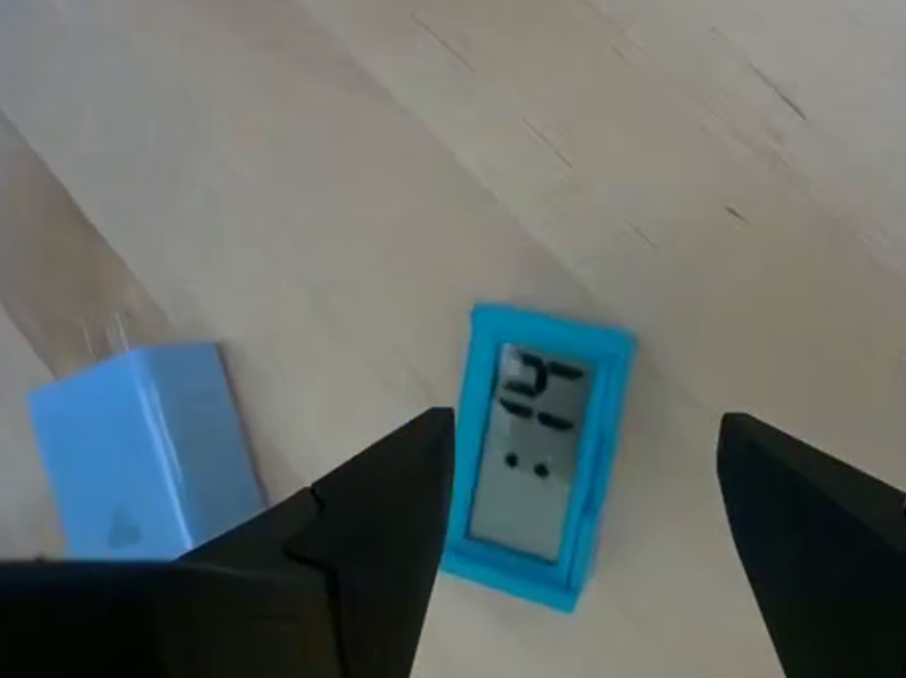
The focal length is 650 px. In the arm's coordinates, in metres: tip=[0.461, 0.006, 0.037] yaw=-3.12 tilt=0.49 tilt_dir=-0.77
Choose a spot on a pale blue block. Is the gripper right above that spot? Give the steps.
Pale blue block: pixel (142, 461)
Spot straight below the gripper: (623, 413)
Error right in the picture ~ -0.116 m
Error up in the picture ~ -0.014 m
Picture right, in the arm's axes = (cos(yaw), sin(yaw)) = (cos(-3.12), sin(-3.12)) = (-1.000, -0.022)
Picture up, in the arm's axes = (-sin(yaw), cos(yaw)) = (0.022, -1.000)
Move = error right * picture right + error up * picture up = -0.116 * (-1.000, -0.022) + (-0.014) * (0.022, -1.000) = (0.116, 0.017) m
Target = tip + move = (0.461, 0.006) + (0.116, 0.017) = (0.577, 0.023) m
Length of the move = sqrt(0.116**2 + 0.017**2) = 0.117 m
Lined up (within 0.02 m)? 0.117 >= 0.02, so no
